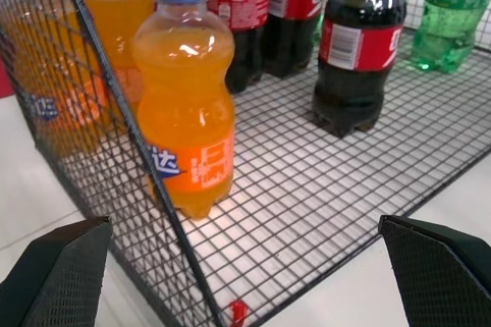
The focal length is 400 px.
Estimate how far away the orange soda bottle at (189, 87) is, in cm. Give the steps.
Real size ≈ 4.7 cm
Opposite edges: (144, 88), (225, 87)
Size in pixels = √((225 - 144)² + (88 - 87)²) = 81 px
Depth = focal length × real size / size in pixels = 400 × 4.7 / 81 = 23.2 cm
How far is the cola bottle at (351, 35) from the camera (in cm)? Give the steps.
Real size ≈ 5.7 cm
Opposite edges: (322, 29), (396, 46)
Size in pixels = √((396 - 322)² + (46 - 29)²) = 76 px
Depth = focal length × real size / size in pixels = 400 × 5.7 / 76 = 30.0 cm
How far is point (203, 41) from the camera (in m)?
0.215
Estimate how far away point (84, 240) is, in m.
0.085
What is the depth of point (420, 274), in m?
0.085
